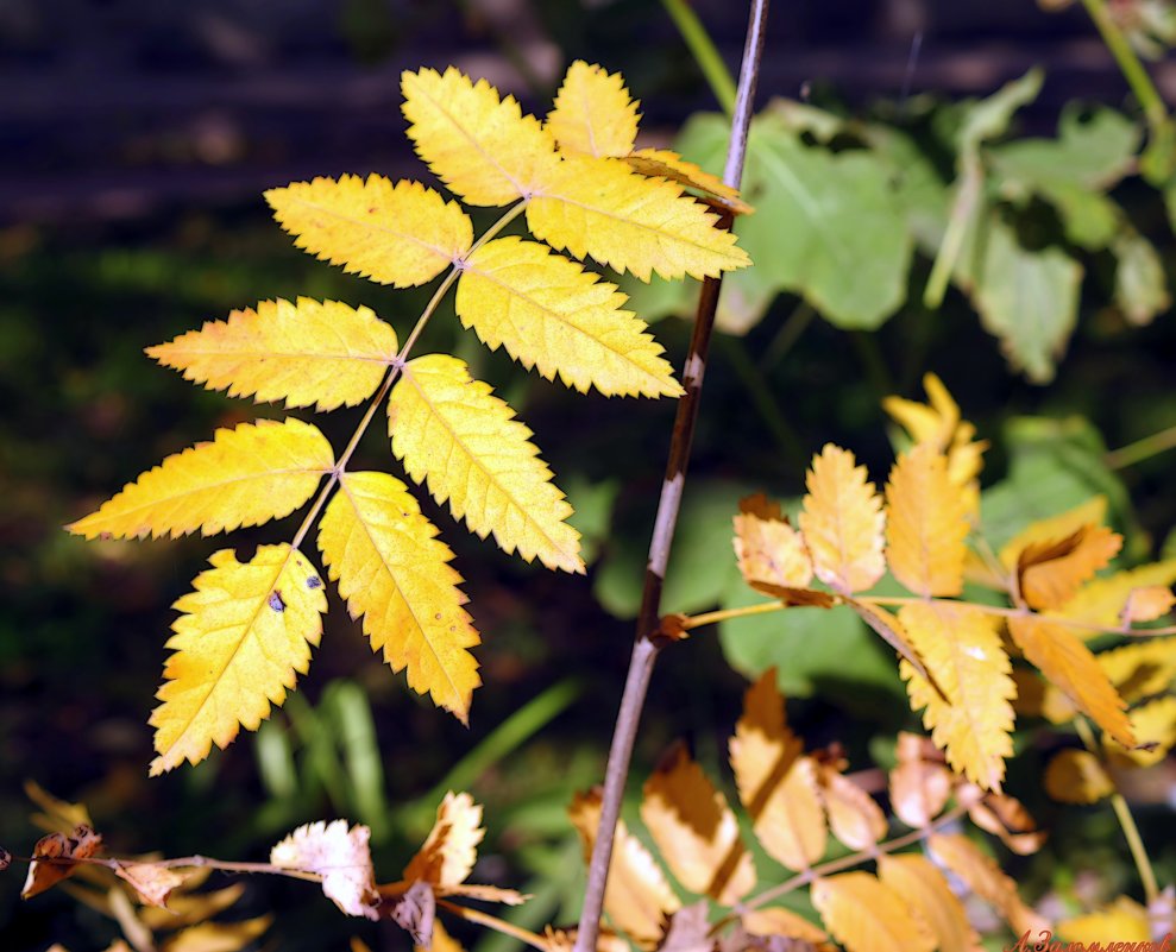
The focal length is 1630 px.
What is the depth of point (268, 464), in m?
0.293
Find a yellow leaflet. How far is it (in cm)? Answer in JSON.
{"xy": [218, 484], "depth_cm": 28.9}
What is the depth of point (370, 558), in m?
0.285
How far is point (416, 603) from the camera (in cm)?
28.1
